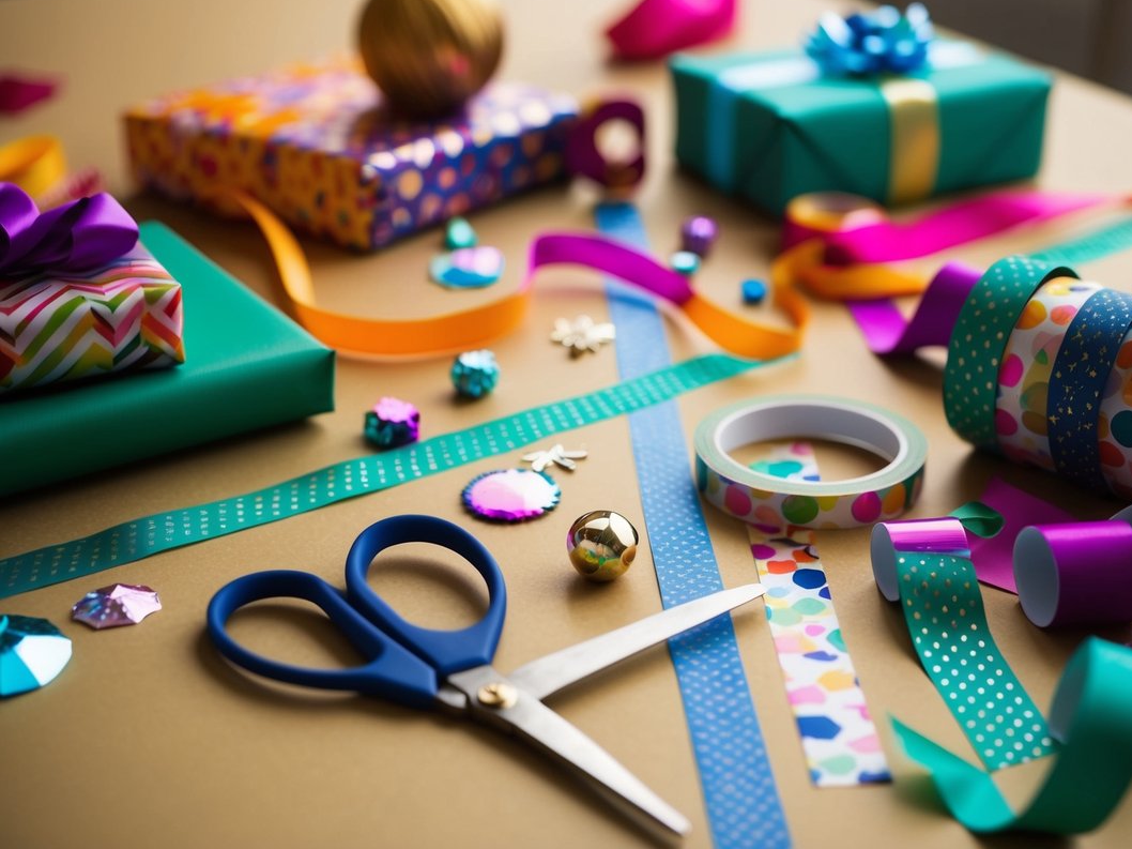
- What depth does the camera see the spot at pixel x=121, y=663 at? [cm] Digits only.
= 62.0
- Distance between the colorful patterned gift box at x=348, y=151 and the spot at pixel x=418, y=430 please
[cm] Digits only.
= 19.1
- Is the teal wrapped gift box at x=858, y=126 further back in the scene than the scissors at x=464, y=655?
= Yes.
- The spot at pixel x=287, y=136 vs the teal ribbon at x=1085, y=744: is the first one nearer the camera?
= No.
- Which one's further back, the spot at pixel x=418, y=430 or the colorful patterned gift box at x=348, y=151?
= colorful patterned gift box at x=348, y=151
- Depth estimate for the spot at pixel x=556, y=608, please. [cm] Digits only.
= 63.7
